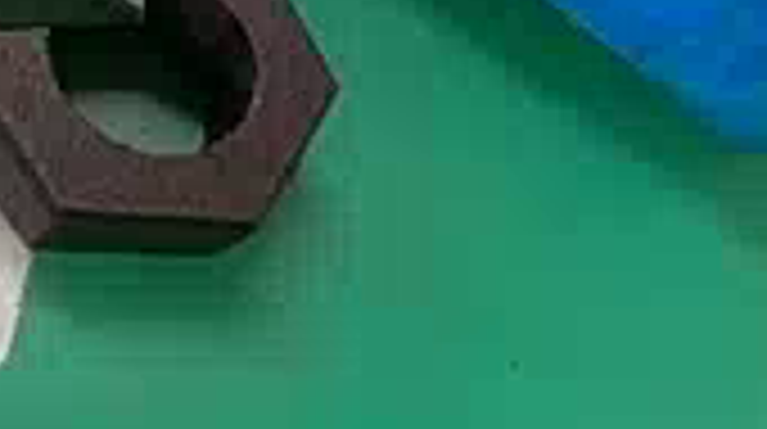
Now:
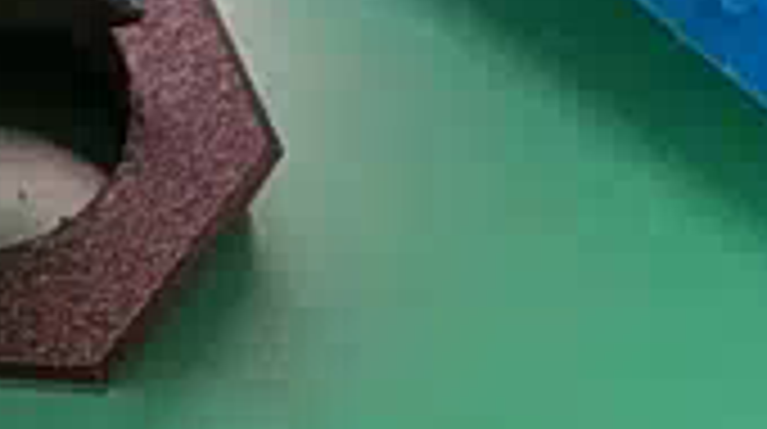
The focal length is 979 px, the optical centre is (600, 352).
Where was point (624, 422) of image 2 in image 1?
[531, 265]
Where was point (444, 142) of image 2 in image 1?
[396, 79]
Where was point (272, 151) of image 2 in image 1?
[330, 86]
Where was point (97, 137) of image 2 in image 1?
[178, 85]
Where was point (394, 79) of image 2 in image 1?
[359, 37]
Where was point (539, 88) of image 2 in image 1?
[453, 39]
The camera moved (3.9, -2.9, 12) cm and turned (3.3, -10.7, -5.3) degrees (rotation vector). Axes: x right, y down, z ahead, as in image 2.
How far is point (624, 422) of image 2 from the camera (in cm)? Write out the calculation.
Same point in image 1: (531, 265)
Lens distortion: small
Without the rotation = (531, 265) rotated by (-3.3, 10.7, 5.3) degrees = (720, 324)
Shift in y = 324 - 422 = -98 px
Pixels from centre = 324 - 352 = -28 px
Depth = (focal length * move down - pixels from centre * move ahead) / shift = (979 * (-2.9) - (-28) * 12) / (-98) = (-2839.1 - (-336)) / (-98) = -2503.1 / (-98) = 25.5 cm
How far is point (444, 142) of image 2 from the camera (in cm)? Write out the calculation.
Same point in image 1: (396, 79)
Lens distortion: small
Without the rotation = (396, 79) rotated by (-3.3, 10.7, 5.3) degrees = (606, 135)
Shift in x = 606 - 444 = 162 px
Pixels from centre = 606 - 600 = 6 px
Depth = (focal length * move right - pixels from centre * move ahead) / shift = (979 * 3.9 - 6 * 12) / 162 = (3818.1 - 72) / 162 = 3746.1 / 162 = 23.1 cm
